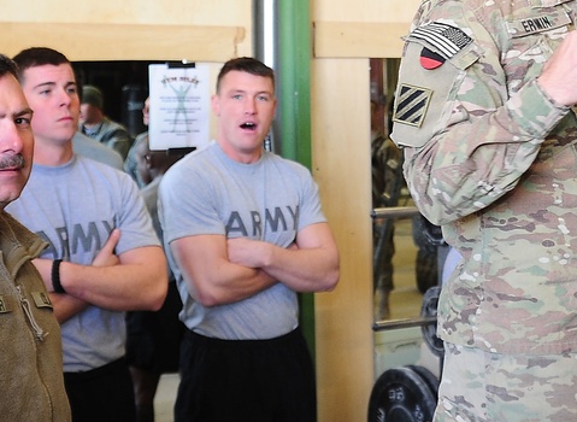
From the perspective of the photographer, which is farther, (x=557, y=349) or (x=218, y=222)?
(x=218, y=222)

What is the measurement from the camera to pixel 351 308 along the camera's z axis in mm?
4229

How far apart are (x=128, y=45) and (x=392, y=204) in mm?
1286

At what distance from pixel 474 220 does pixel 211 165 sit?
4.97 feet

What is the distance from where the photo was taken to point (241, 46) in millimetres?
3943

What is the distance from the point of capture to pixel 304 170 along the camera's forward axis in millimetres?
3446

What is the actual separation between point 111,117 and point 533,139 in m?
2.42

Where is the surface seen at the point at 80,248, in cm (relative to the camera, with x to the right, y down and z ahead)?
(-59, 11, 299)

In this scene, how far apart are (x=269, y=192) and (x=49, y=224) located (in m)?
0.72

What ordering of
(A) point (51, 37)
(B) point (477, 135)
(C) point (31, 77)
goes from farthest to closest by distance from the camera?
(A) point (51, 37) > (C) point (31, 77) > (B) point (477, 135)

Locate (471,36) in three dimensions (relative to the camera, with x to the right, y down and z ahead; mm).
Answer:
(317, -302, 1753)

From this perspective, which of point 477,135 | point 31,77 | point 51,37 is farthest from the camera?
point 51,37

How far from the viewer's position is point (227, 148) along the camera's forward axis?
10.9ft

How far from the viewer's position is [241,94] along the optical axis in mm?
3256

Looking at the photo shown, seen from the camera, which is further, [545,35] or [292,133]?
[292,133]

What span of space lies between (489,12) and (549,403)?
70 cm

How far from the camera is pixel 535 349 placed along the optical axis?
1.80 m

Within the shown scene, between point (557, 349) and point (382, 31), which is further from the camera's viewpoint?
point (382, 31)

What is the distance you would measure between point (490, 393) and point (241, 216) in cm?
153

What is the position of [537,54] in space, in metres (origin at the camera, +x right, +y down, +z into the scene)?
(0.45, -0.28, 1.80)

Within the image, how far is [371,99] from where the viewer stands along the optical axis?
4208mm

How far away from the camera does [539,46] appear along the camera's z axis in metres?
1.81

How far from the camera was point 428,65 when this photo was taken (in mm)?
1773
